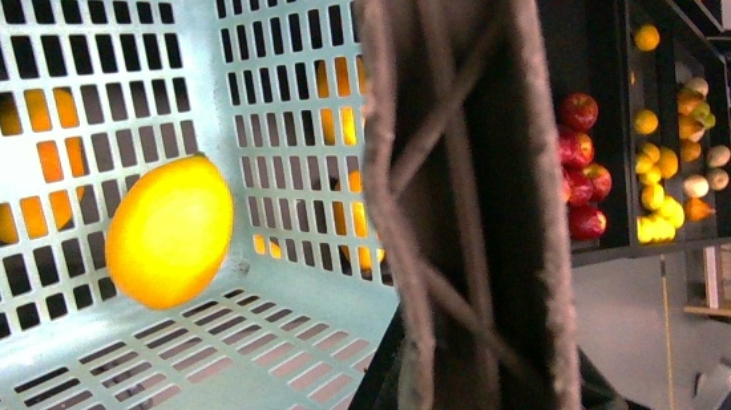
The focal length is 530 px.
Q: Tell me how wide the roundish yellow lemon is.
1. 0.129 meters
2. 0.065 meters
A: 2
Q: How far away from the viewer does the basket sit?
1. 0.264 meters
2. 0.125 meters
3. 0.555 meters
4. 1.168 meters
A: 1
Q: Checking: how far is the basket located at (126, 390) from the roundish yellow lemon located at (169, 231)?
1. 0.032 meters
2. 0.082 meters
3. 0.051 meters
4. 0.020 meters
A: 2
